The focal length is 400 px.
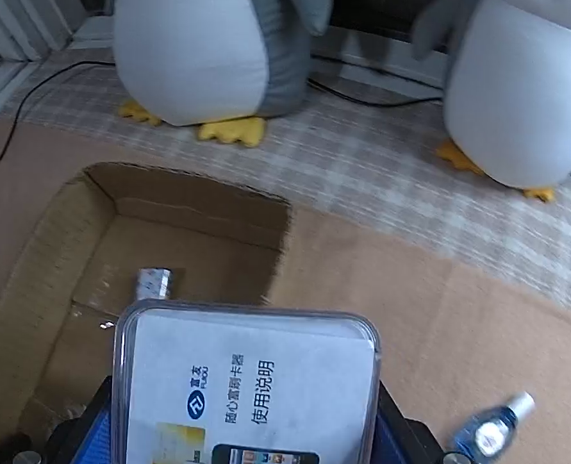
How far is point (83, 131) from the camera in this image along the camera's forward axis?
374 mm

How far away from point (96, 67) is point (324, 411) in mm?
503

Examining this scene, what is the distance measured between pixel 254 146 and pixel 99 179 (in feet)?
0.422

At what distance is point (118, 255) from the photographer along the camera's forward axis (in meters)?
0.280

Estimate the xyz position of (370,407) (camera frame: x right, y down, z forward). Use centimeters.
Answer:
(2.3, 4.4, 9.2)

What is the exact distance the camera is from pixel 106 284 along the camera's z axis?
268 mm

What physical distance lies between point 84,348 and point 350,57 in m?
0.348

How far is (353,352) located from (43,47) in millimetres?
623

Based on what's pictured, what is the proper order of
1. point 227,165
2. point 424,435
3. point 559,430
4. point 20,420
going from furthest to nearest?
1. point 227,165
2. point 20,420
3. point 559,430
4. point 424,435

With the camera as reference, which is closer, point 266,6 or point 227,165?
point 266,6

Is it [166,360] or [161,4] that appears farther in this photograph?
[161,4]

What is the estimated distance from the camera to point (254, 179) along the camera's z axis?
0.312m

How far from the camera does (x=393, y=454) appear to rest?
0.079 metres

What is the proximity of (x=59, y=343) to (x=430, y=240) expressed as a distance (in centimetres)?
28.3

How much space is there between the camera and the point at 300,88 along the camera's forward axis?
0.323m

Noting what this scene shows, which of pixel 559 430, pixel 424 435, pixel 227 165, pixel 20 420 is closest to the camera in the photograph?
pixel 424 435

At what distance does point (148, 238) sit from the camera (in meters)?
0.284

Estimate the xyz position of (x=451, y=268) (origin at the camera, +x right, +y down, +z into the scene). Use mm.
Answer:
(115, 23, 256)

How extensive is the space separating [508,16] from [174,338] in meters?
0.246

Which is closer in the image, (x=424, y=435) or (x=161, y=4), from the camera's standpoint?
(x=424, y=435)

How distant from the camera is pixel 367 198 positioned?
0.959 feet

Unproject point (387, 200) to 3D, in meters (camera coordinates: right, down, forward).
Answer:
(0.076, -0.024, 0.290)

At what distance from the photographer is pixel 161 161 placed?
0.333 meters
